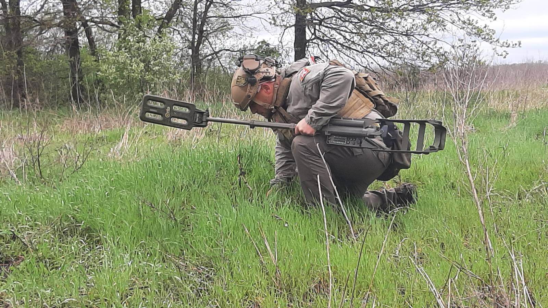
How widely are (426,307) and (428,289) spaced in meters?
0.11

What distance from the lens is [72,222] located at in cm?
307

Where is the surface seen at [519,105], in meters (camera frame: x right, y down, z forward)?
(4.91, -0.97, 8.31)

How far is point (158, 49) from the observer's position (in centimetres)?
1186

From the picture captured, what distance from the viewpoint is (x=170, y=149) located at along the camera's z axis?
475 centimetres

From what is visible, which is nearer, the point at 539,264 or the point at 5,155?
the point at 539,264

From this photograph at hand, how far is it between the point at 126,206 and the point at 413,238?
2.07 m

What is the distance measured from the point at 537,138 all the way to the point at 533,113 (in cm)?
210

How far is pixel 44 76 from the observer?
644 inches

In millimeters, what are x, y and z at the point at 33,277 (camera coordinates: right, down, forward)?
(-1395, 715, 2408)

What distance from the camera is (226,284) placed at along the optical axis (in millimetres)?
2328

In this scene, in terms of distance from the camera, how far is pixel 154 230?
2908mm

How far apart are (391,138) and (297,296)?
153cm

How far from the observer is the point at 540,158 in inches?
169

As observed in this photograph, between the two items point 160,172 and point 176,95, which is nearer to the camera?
point 160,172

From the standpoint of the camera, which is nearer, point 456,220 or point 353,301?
point 353,301

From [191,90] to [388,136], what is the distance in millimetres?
7270

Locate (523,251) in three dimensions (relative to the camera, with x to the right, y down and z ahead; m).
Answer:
(1.52, 0.60, 2.54)

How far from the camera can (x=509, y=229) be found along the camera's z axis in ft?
9.04

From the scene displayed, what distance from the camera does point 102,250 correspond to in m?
2.68

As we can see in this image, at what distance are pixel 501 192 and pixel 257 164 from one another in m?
2.15

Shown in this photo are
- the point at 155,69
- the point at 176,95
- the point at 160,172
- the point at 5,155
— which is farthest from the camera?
the point at 155,69

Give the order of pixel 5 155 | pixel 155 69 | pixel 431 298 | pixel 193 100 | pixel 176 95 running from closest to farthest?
pixel 431 298, pixel 5 155, pixel 176 95, pixel 193 100, pixel 155 69
